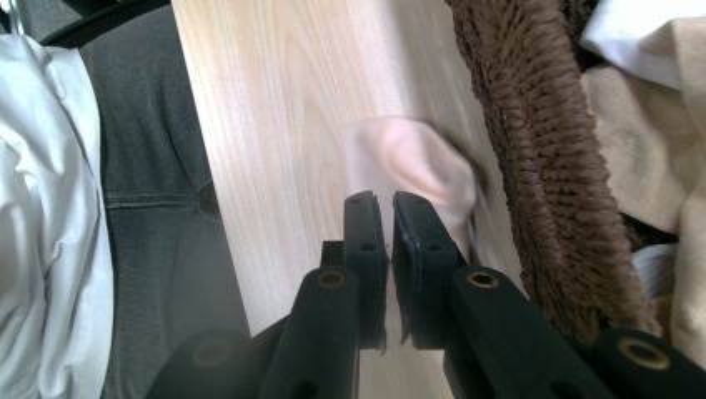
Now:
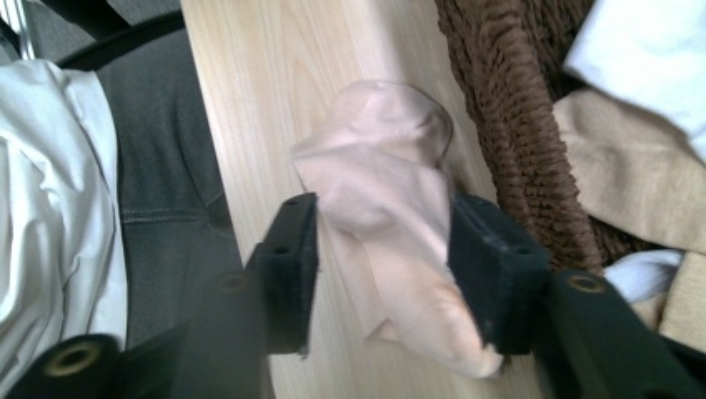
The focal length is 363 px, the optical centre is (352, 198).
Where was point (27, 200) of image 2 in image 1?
[1, 183]
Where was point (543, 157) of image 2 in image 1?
[568, 133]
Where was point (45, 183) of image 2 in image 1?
[21, 165]
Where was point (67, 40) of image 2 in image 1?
[58, 20]
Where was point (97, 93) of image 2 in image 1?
[79, 72]
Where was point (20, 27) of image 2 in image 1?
[10, 6]
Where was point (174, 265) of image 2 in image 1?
[162, 252]
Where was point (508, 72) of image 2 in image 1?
[527, 34]
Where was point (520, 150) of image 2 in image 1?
[538, 127]
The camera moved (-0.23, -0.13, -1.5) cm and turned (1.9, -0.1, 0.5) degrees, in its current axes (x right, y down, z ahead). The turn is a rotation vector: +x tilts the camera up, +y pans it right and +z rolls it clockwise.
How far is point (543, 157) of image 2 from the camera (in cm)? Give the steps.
Match in image 1: (568, 133)
Lens distortion: small
With the camera's turn undone = (568, 133) rotated by (-1.9, 0.1, -0.5) degrees = (567, 143)
Shift in x = 567 − 543 = 24 px
Pixels from centre = 567 − 352 = 215 px
Depth = (focal length × move right − pixels from centre × move ahead) / shift = (363 × (-0.23) − 215 × (-1.5)) / 24 = (-83.49 − (-322.5)) / 24 = 239.01 / 24 = 10.0 cm
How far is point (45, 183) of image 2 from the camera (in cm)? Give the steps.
Match in image 1: (21, 165)
Lens distortion: small
With the camera's turn undone = (21, 165) rotated by (-1.9, 0.1, -0.5) degrees = (23, 180)
Shift in x = 23 − 45 = -22 px
Pixels from centre = 23 − 352 = -329 px
Depth = (focal length × move right − pixels from centre × move ahead) / shift = (363 × (-0.23) − (-329) × (-1.5)) / (-22) = (-83.49 − 493.5) / (-22) = -576.99 / (-22) = 26.2 cm
